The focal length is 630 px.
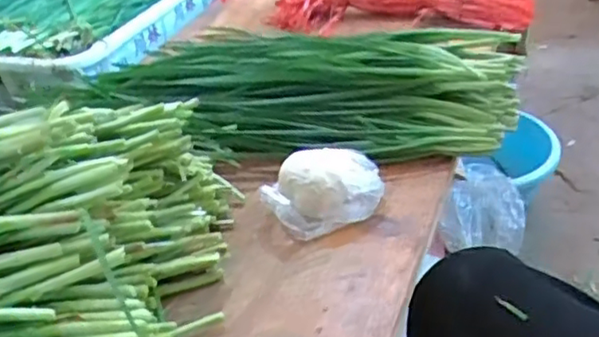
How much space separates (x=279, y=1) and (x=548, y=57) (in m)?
0.822

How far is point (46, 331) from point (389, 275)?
0.239m

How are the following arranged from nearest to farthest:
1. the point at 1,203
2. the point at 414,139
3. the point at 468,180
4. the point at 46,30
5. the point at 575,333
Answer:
the point at 1,203 → the point at 575,333 → the point at 414,139 → the point at 468,180 → the point at 46,30

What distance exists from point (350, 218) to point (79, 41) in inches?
34.76

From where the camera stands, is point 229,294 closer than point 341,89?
Yes

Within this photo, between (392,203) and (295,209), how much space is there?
0.088m

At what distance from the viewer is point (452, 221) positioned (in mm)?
1028

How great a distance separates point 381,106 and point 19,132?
32.8 cm

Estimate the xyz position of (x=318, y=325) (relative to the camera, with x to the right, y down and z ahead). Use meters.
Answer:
(0.013, 0.107, 0.431)

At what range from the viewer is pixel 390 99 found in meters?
0.592

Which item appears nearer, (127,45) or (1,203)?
(1,203)

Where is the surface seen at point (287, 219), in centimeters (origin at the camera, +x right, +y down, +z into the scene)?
(-1.0, 4.0, 50.1)

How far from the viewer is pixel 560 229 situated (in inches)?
43.70

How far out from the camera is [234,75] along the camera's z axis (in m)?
0.645

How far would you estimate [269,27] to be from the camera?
934 millimetres

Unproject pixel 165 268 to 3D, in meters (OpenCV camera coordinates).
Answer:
(-0.096, 0.072, 0.452)

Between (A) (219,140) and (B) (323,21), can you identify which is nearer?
(A) (219,140)

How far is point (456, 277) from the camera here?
0.491m

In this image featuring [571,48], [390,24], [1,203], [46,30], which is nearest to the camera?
[1,203]

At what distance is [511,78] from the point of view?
0.580 metres

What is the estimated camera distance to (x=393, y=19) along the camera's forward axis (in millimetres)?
892

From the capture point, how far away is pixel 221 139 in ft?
1.973

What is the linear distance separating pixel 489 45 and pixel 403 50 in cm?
8.8
